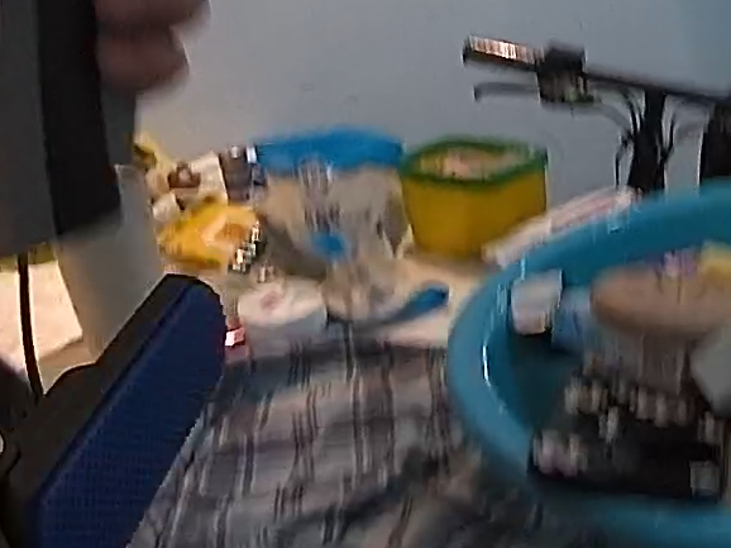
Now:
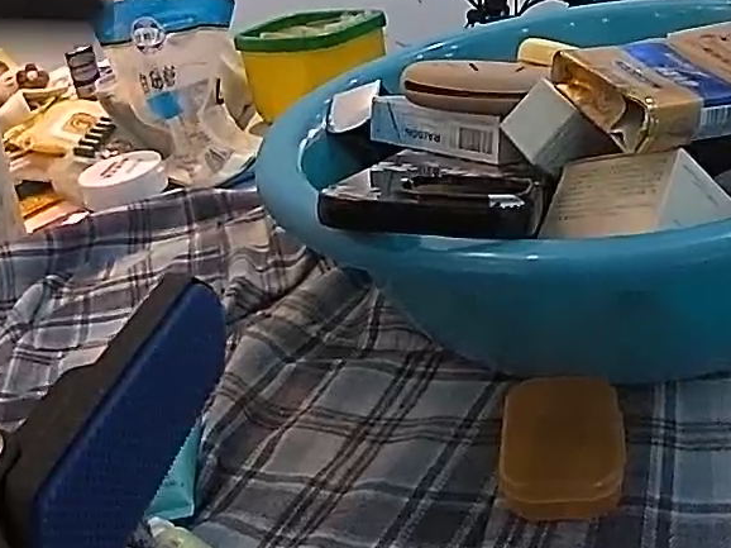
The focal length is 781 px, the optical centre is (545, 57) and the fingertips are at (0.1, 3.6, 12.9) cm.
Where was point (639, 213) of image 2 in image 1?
out of view
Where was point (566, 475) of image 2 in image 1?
out of view
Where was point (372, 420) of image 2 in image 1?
out of view
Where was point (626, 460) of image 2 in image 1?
out of view
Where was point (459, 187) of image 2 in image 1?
[659, 459]
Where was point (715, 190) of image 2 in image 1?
out of view
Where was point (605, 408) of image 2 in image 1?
out of view
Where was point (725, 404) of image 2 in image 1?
out of view
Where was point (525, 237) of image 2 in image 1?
[712, 502]
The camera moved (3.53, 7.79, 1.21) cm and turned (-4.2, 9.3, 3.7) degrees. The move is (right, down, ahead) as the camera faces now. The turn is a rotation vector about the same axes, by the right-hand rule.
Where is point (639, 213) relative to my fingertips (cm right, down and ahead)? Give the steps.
Same point in image 1: out of view, so can't triangulate
Depth by eye ≈ 26.4 cm
Right of the camera = (x − centre x) × depth ÷ focal length = (639 − 545) × 26.4 ÷ 781 = 3.2 cm
Down from the camera = (y − centre y) × depth ÷ focal length = (213 − 57) × 26.4 ÷ 781 = 5.3 cm
From the fingertips = (right, down, depth) − fingertips = (3.2, 5.3, 26.4) − (0.1, 3.6, 12.9) = (3.1, 1.7, 13.5) cm
Would the fingertips close on that exact spot? no
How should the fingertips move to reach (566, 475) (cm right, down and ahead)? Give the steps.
Same point in image 1: out of view, so can't triangulate
Depth by eye ≈ 23.3 cm
Right of the camera ≈ 0.7 cm
Down from the camera ≈ 13.9 cm
From the fingertips = (right, down, depth) − fingertips = (0.7, 13.9, 23.3) − (0.1, 3.6, 12.9) = (0.6, 10.3, 10.4) cm
Would the fingertips close on that exact spot? no
